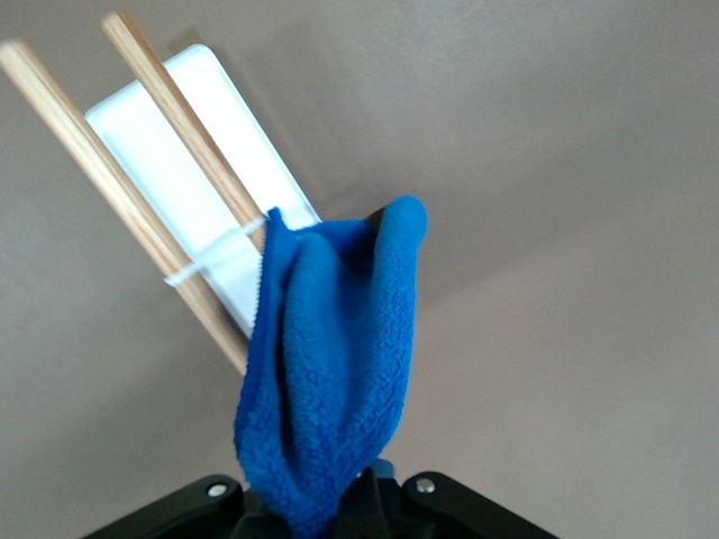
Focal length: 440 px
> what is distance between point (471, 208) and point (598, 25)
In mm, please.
176 millimeters
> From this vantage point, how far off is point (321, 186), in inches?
13.6 inches
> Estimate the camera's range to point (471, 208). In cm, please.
36.8 centimeters
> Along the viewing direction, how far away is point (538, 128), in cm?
36.0 centimeters
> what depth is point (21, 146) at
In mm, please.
311 millimeters
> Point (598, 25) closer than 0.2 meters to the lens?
Nope
